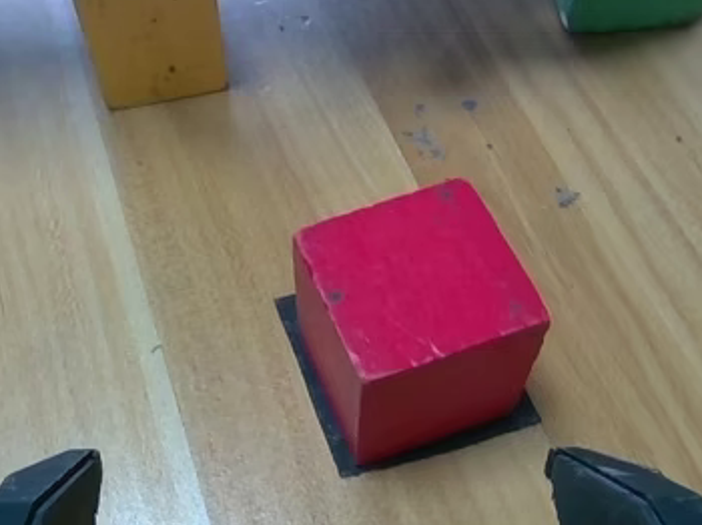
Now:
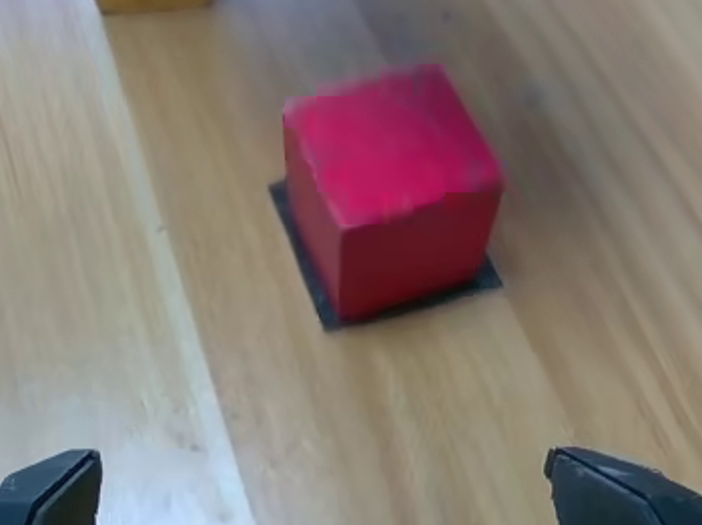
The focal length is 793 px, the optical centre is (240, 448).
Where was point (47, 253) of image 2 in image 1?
[29, 376]
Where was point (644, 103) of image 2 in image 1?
[691, 209]
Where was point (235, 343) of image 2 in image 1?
[239, 486]
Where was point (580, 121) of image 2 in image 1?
[620, 229]
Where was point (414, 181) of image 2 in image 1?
[445, 321]
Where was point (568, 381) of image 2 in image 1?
out of view
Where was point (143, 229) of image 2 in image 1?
[137, 349]
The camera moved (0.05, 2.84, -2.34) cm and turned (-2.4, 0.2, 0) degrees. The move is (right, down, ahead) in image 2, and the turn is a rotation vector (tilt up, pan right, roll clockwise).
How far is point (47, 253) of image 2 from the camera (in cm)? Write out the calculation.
Match in image 1: (29, 376)
Lens distortion: small
With the camera's turn undone = (29, 376) rotated by (2.4, -0.2, 0) degrees = (25, 342)
Shift in y = 342 − 253 = 89 px
Pixels from centre = 342 − 448 = -106 px
Depth = (focal length × move down − pixels from centre × move ahead) ÷ shift = (793 × 2.84 − (-106) × (-2.34)) ÷ 89 = (2252.12 − 248.04) ÷ 89 = 2004.08 ÷ 89 = 22.5 cm
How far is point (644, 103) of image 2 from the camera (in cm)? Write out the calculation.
Match in image 1: (691, 209)
Lens distortion: small
With the camera's turn undone = (691, 209) rotated by (2.4, -0.2, 0) degrees = (693, 173)
Shift in y = 173 − 103 = 70 px
Pixels from centre = 173 − 448 = -275 px
Depth = (focal length × move down − pixels from centre × move ahead) ÷ shift = (793 × 2.84 − (-275) × (-2.34)) ÷ 70 = (2252.12 − 643.5) ÷ 70 = 1608.62 ÷ 70 = 23.0 cm
